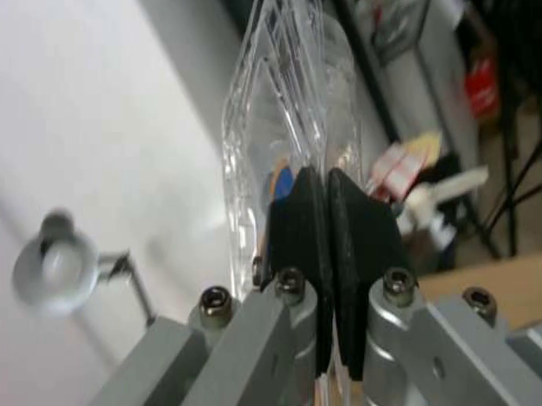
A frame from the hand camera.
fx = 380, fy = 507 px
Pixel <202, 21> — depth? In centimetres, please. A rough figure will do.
Approximately 79 centimetres

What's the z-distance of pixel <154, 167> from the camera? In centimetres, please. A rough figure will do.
Approximately 91 centimetres

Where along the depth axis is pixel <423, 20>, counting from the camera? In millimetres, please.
Approximately 1584 millimetres

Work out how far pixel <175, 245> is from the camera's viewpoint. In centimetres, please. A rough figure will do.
Approximately 101 centimetres

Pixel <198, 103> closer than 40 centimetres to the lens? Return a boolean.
False

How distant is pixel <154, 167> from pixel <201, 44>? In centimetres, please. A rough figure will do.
Approximately 26 centimetres

